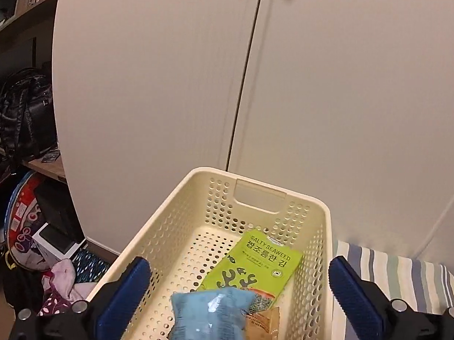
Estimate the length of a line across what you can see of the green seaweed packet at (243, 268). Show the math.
Real span ≈ 9.3 cm
Edges: (222, 257), (283, 289)
Span in pixels = √((283 - 222)² + (289 - 257)²) = 69 px
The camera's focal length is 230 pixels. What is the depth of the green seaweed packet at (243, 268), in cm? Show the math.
Depth = focal length · real span / span in pixels = 230 · 9.3 / 69 = 31.0 cm
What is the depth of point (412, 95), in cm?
23.6
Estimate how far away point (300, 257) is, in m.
0.321
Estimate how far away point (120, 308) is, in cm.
7.3
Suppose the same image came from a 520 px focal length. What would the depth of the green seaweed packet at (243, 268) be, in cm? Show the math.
Depth = focal length · real span / span in pixels = 520 · 9.3 / 69 = 70.1 cm
